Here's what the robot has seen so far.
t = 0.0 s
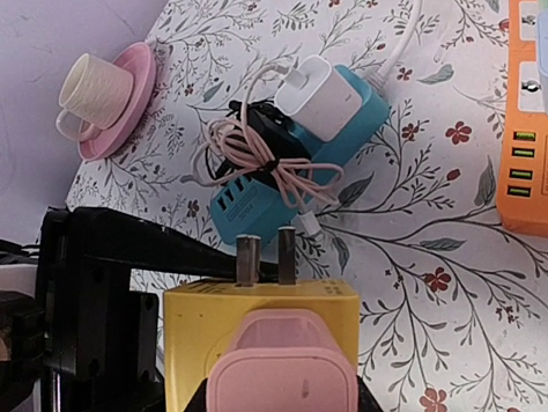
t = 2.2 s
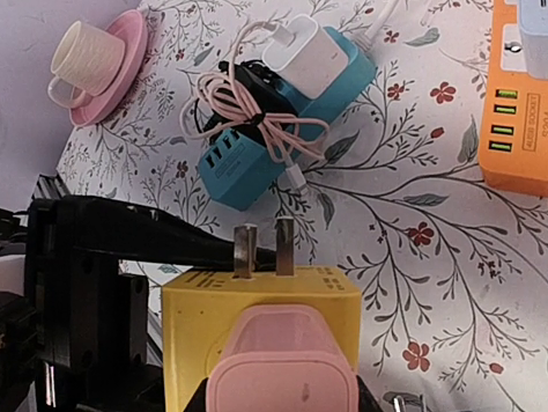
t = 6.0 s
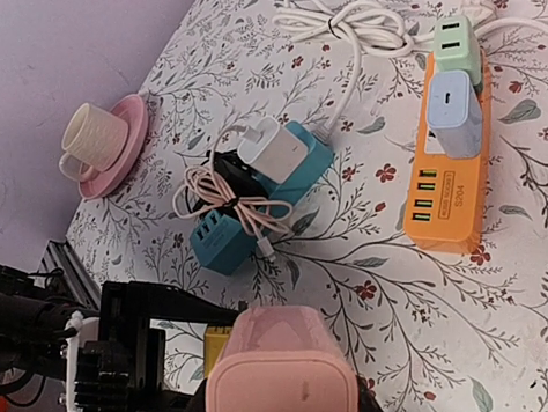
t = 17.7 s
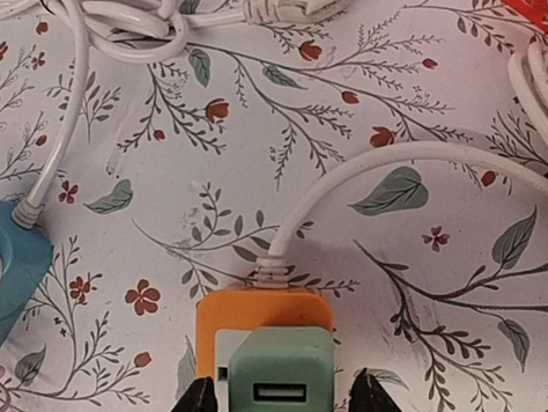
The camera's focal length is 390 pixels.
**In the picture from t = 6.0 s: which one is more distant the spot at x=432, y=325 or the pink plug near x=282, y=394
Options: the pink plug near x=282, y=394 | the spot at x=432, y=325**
the spot at x=432, y=325

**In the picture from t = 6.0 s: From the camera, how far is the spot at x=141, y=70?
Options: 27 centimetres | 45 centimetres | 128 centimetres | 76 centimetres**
76 centimetres

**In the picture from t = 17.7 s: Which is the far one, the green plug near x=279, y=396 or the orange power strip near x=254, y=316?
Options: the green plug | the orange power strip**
the orange power strip

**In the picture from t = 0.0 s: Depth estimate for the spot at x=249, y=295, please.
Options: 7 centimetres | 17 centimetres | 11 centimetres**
11 centimetres

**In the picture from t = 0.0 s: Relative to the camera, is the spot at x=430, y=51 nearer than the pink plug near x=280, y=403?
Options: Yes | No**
No

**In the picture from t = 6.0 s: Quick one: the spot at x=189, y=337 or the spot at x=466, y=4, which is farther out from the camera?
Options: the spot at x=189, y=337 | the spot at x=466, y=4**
the spot at x=189, y=337

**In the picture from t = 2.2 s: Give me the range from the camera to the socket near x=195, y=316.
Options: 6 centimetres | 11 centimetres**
11 centimetres

